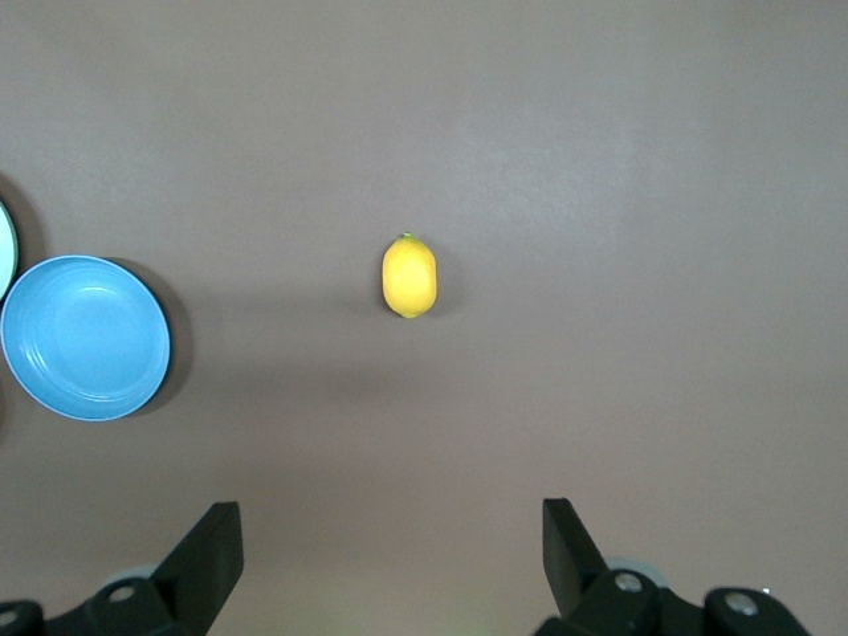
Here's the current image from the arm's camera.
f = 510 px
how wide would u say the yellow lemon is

It's about 5.7 cm across.

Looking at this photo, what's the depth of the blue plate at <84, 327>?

Somewhere near 60.7 cm.

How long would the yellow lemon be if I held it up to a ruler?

I'd guess 9.1 cm.

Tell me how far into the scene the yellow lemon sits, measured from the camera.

Approximately 54.2 cm.

